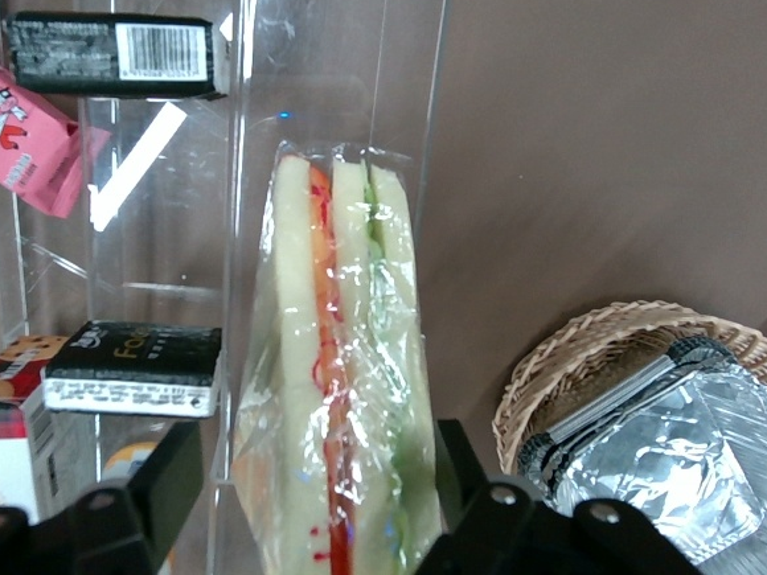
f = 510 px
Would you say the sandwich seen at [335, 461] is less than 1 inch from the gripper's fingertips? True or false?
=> true
